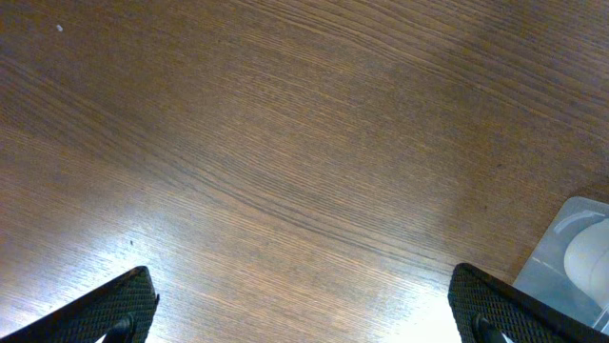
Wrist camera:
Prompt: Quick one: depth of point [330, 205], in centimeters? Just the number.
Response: 27.7

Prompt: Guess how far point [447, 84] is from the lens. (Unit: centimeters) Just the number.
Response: 24.7

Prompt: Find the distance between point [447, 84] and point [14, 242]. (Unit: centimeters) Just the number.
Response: 44.0

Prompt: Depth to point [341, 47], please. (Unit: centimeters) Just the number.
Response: 24.7

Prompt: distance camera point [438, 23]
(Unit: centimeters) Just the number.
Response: 23.7

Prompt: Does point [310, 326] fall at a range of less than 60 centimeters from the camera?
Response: yes

